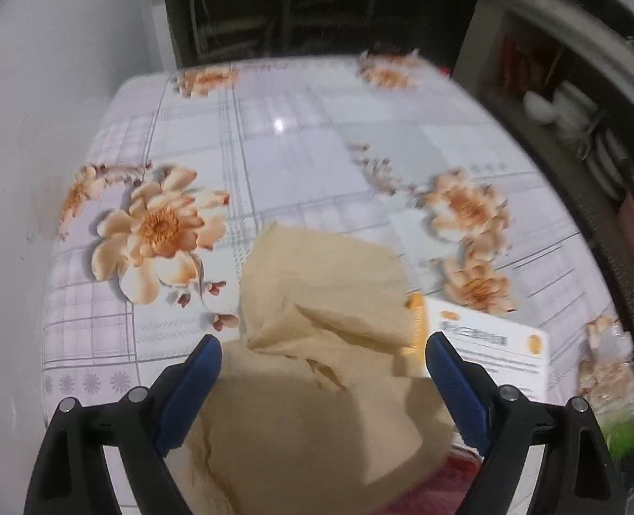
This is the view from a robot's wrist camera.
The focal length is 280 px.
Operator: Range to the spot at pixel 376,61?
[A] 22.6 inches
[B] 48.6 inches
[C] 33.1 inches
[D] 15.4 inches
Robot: [D]
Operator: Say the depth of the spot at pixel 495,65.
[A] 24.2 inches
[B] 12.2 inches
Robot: [A]
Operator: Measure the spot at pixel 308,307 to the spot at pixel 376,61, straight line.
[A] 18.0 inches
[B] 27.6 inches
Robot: [A]
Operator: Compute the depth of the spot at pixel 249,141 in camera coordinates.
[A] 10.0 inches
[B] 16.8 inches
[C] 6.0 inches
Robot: [A]
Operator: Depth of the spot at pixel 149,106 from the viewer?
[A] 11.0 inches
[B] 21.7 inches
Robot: [A]
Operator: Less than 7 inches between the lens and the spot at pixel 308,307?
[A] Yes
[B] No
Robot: [A]
